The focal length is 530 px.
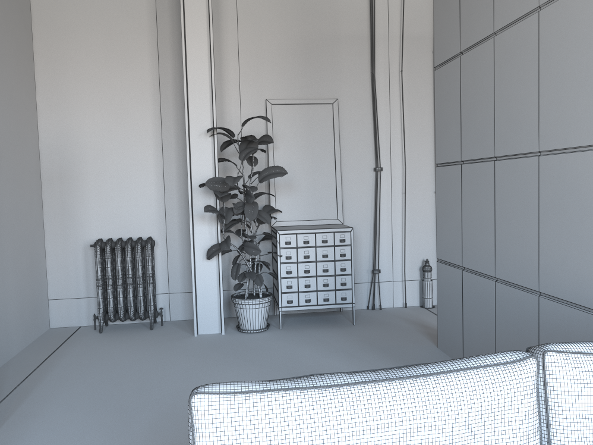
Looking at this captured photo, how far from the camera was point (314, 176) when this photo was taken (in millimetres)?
5931

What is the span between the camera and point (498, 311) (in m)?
3.59

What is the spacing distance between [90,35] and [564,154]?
4.87 m

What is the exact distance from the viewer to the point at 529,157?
315cm

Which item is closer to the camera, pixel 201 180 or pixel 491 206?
pixel 491 206

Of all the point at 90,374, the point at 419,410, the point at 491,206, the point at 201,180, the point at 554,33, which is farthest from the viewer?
the point at 201,180

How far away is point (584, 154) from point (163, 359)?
3578 mm

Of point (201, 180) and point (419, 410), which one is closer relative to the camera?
point (419, 410)

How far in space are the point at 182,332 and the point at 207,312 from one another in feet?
1.17

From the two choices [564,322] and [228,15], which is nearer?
[564,322]

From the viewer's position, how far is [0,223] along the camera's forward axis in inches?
181

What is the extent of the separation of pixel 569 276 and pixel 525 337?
2.02ft

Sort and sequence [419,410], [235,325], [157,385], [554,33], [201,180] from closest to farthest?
1. [419,410]
2. [554,33]
3. [157,385]
4. [201,180]
5. [235,325]

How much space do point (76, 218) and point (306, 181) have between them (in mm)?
2545

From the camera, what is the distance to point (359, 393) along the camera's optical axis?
145cm

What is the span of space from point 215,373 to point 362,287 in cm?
250

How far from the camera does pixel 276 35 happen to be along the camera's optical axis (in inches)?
231

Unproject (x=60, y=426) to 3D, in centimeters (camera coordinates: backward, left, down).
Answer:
(-331, 149, 128)

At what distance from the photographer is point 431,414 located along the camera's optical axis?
4.76 ft

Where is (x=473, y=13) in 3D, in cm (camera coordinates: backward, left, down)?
(-377, -127, -149)

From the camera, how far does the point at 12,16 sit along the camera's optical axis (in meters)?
5.04

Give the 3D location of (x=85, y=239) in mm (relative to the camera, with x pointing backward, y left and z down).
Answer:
(-5745, 2301, 185)

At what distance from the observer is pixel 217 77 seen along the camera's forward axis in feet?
19.1
